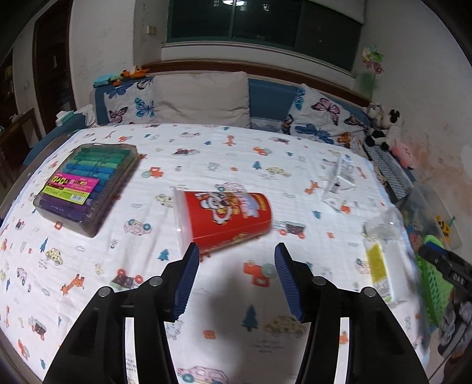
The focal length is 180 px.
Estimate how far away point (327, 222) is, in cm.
28.4
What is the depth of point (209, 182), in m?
0.319
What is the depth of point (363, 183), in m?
0.384
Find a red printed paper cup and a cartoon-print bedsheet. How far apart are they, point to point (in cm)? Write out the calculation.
Red printed paper cup: at (215, 220), depth: about 18.8 cm
Cartoon-print bedsheet: at (238, 332), depth: about 16.3 cm
Difference in the image plane: about 12.8 cm
Depth difference = 18.8 - 16.3 = 2.5 cm
Straight-line distance = sqrt(difference in the image plane^2 + depth difference^2) = sqrt(12.8^2 + 2.5^2) = 13.0 cm
